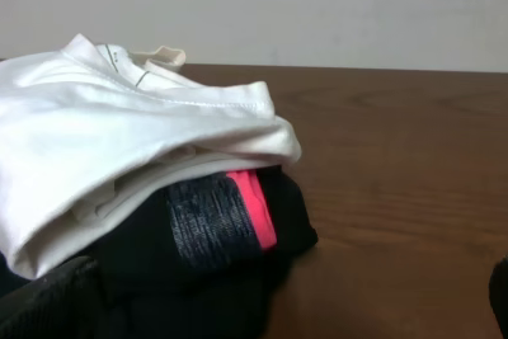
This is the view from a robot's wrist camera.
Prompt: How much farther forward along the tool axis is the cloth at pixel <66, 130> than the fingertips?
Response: That'd be 10.0 centimetres.

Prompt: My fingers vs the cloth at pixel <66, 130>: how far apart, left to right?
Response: It's 10.8 centimetres to the left.

